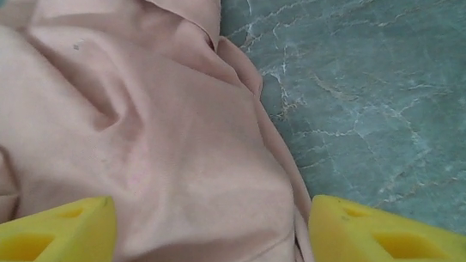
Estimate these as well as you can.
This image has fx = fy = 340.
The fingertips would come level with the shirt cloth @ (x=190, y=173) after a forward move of 1.8 inches.
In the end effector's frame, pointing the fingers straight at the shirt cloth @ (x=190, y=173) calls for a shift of 0.4 inches left and 1.0 inches down.
